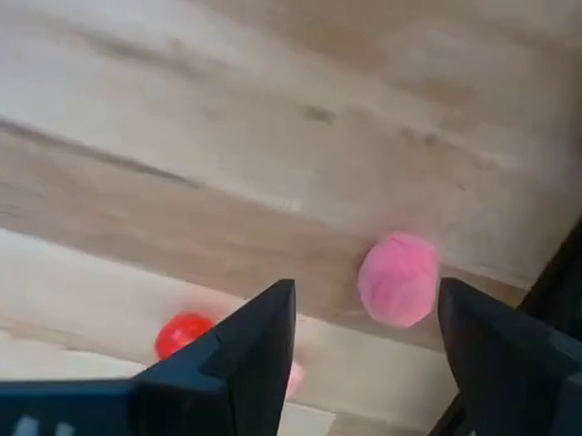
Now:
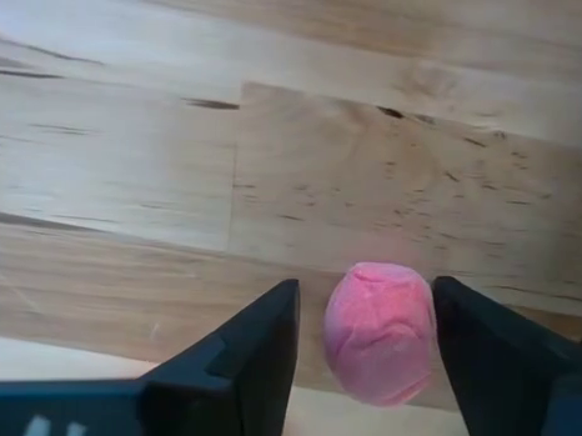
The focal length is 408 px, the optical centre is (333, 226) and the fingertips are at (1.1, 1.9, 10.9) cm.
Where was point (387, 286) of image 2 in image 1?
[408, 251]
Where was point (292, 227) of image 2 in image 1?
[352, 204]
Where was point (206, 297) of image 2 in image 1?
[274, 245]
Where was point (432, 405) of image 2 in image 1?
[426, 346]
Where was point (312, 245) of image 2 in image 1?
[362, 217]
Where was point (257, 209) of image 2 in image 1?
[330, 188]
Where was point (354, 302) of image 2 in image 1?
[385, 260]
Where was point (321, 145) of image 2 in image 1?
[382, 153]
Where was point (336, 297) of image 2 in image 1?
[372, 255]
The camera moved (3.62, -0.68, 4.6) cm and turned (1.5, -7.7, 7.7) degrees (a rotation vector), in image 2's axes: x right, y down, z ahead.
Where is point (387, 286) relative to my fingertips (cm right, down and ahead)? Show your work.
In image 1: (408, 251)
Lens distortion: small
Without the rotation = (408, 251) rotated by (-1.5, 7.7, -7.7) degrees = (470, 248)
Disparity in x = 470 - 387 = 83 px
Pixels from centre = 470 - 333 = 137 px
Depth = (focal length * move right - pixels from centre * move ahead) / disparity = (408 * 3.62 - 137 * 4.6) / 83 = (1476.96 - 630.2) / 83 = 846.76 / 83 = 10.2 cm
Right of the camera = (x - centre x) * depth / focal length = (387 - 333) * 10.2 / 408 = 1.3 cm
Down from the camera = (y - centre y) * depth / focal length = (286 - 226) * 10.2 / 408 = 1.5 cm
From the fingertips = (right, down, depth) - fingertips = (1.3, 1.5, 10.2) - (1.1, 1.9, 10.9) = (0.2, -0.4, -0.7) cm
Between the fingers? yes
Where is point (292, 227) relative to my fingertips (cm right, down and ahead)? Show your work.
In image 1: (352, 204)
Lens distortion: small
Without the rotation = (352, 204) rotated by (-1.5, 7.7, -7.7) degrees = (405, 208)
Disparity in x = 405 - 292 = 113 px
Pixels from centre = 405 - 333 = 72 px
Depth = (focal length * move right - pixels from centre * move ahead) / disparity = (408 * 3.62 - 72 * 4.6) / 113 = (1476.96 - 331.2) / 113 = 1145.76 / 113 = 10.1 cm
Right of the camera = (x - centre x) * depth / focal length = (292 - 333) * 10.1 / 408 = -1.0 cm
Down from the camera = (y - centre y) * depth / focal length = (227 - 226) * 10.1 / 408 = 0.0 cm
From the fingertips = (right, down, depth) - fingertips = (-1.0, 0.0, 10.1) - (1.1, 1.9, 10.9) = (-2.1, -1.9, -0.8) cm
Between the fingers? no
